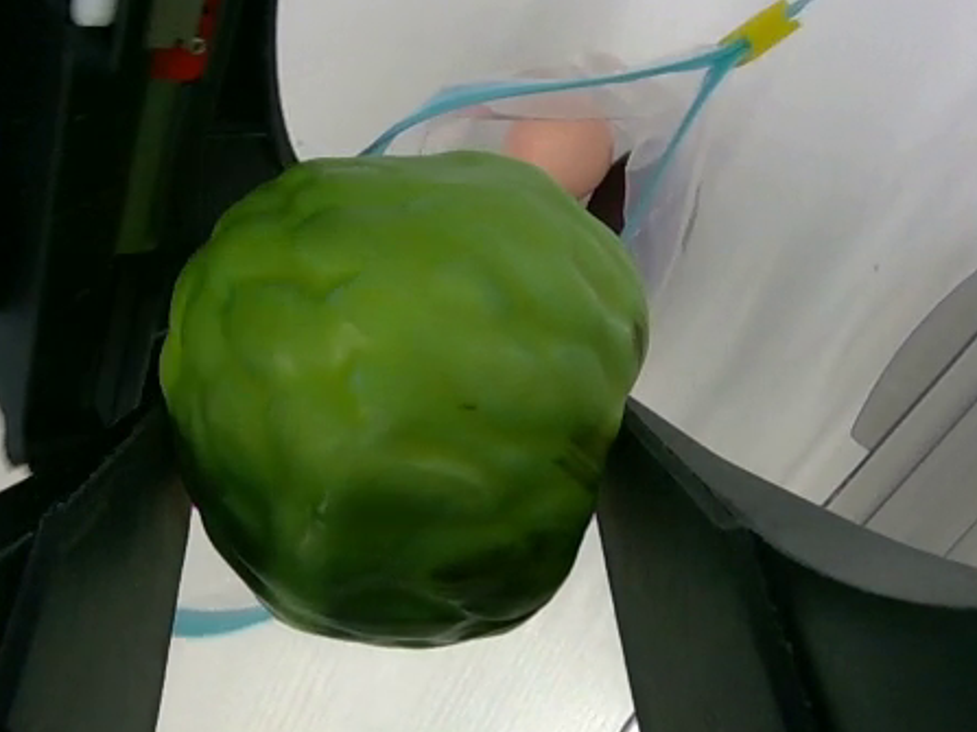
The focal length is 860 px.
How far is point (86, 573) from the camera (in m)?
0.090
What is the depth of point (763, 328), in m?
0.391
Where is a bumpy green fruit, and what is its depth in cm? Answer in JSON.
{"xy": [407, 337], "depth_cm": 10.3}
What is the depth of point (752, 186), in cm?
40.3
